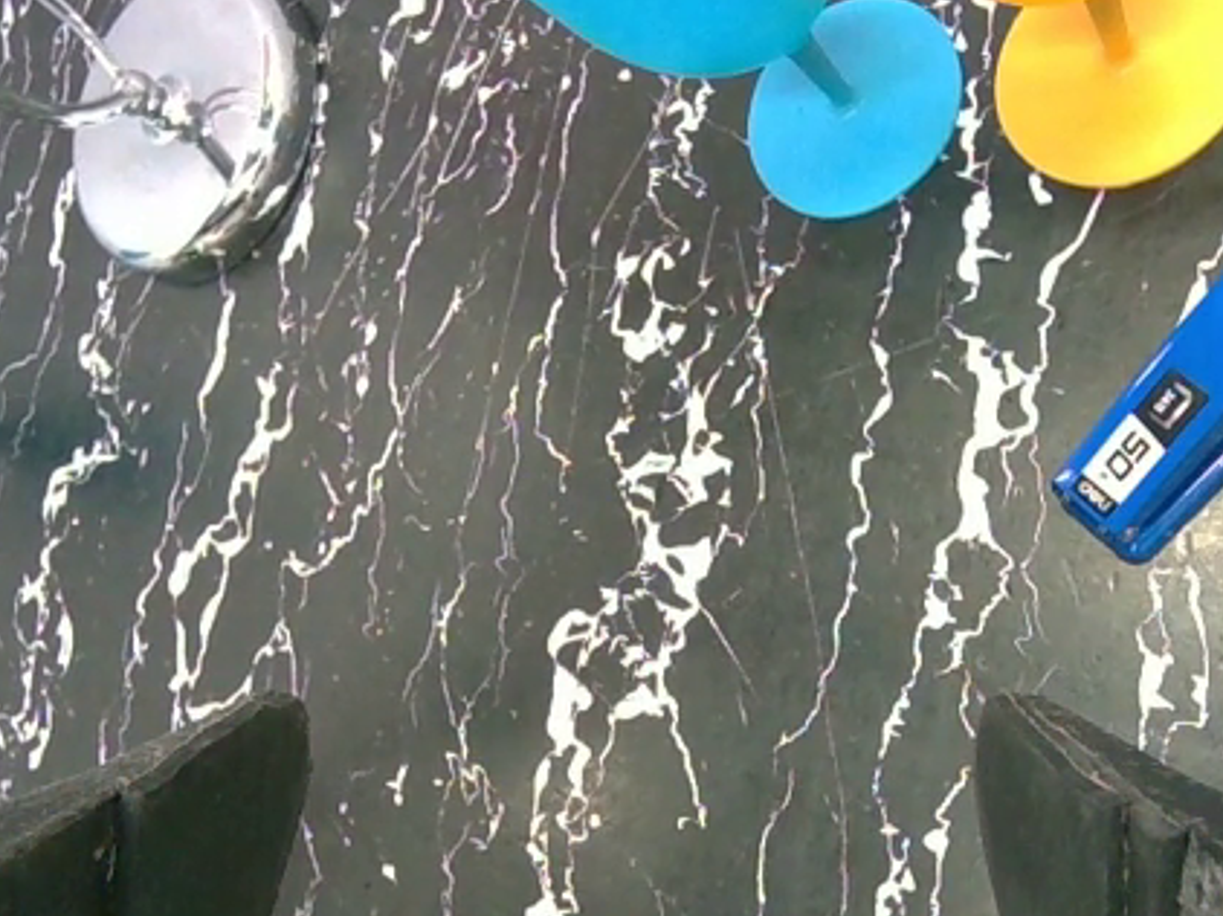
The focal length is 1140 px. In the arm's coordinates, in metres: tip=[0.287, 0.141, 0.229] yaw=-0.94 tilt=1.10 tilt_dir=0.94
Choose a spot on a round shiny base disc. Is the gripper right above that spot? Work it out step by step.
Round shiny base disc: pixel (1094, 123)
Spot straight below the gripper: (1024, 722)
Error right in the image: about 0.031 m
Error up in the image: about 0.176 m
Image right, in the arm's axes = (cos(yaw), sin(yaw)) = (cos(-0.94), sin(-0.94)) = (0.590, -0.808)
Image up, in the arm's axes = (-sin(yaw), cos(yaw)) = (0.808, 0.590)
Move = error right * image right + error up * image up = 0.031 * (0.590, -0.808) + 0.176 * (0.808, 0.590) = (0.160, 0.079) m
New position = tip + move = (0.287, 0.141) + (0.160, 0.079) = (0.447, 0.220) m
Length of the move = sqrt(0.160^2 + 0.079^2) = 0.178 m
Lined up (within 0.02 m)? 0.178 >= 0.02, so no
